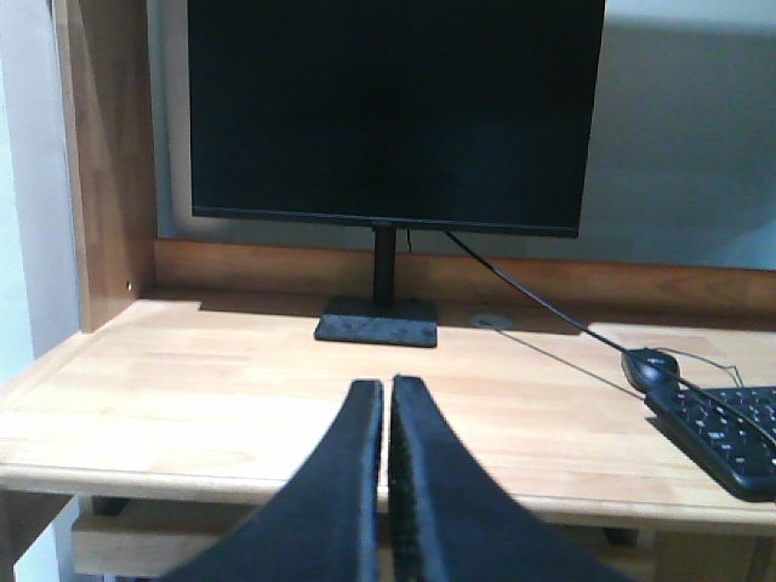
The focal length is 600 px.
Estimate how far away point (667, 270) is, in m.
1.04
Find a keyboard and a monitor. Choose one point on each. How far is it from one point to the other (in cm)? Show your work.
Keyboard: at (729, 437), depth: about 59.3 cm
Monitor: at (394, 114), depth: about 82.9 cm
Offset in the image plane: about 49.6 cm
Depth offset = 82.9 - 59.3 = 23.6 cm
Total distance = sqrt(offset in the image plane^2 + depth offset^2) = sqrt(49.6^2 + 23.6^2) = 54.9 cm
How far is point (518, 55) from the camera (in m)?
0.81
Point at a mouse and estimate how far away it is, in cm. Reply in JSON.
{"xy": [652, 364], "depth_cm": 72.5}
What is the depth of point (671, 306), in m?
1.05
